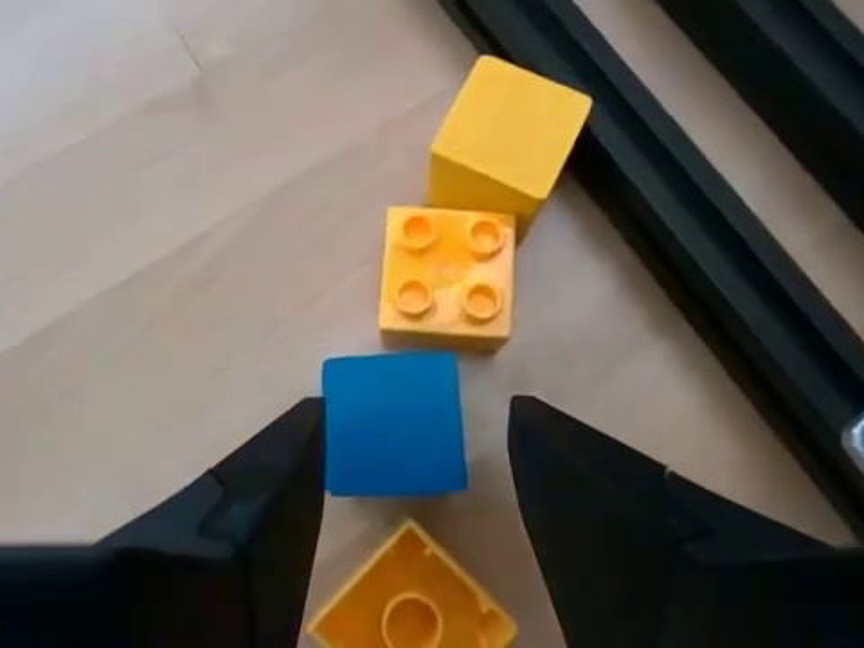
| the blue cube at column 396, row 423 depth value | 12.9 cm |
| object width the yellow studded brick | 3.2 cm |
| the yellow cube at column 508, row 134 physical width | 3.1 cm |
| straight-line distance the blue cube at column 396, row 423 to the black frame rail at column 699, row 215 | 9.3 cm |
